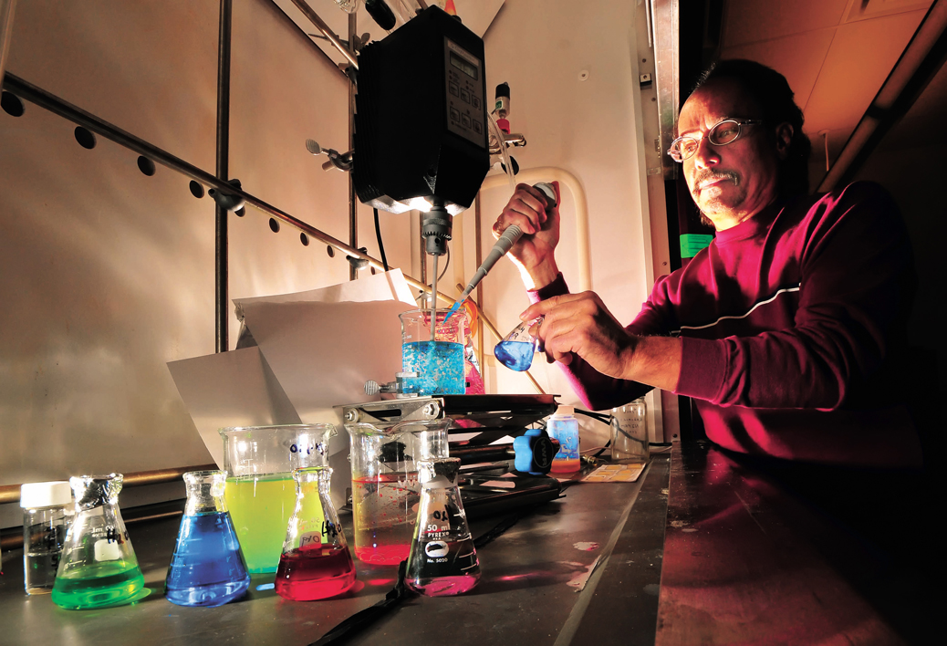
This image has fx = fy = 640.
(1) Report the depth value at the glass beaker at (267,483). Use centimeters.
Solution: about 41 centimeters
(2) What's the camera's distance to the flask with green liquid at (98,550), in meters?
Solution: about 0.36 meters
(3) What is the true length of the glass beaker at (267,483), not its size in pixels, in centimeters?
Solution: about 10 centimeters
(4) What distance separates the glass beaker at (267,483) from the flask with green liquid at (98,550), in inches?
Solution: about 4 inches
